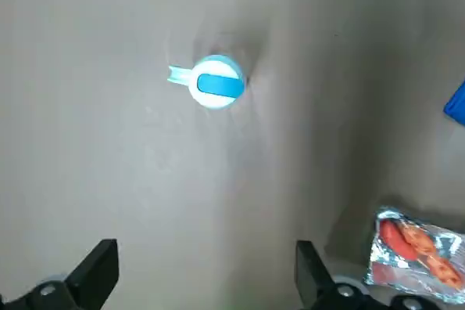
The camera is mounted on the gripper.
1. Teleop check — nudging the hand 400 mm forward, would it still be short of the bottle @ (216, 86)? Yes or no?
No
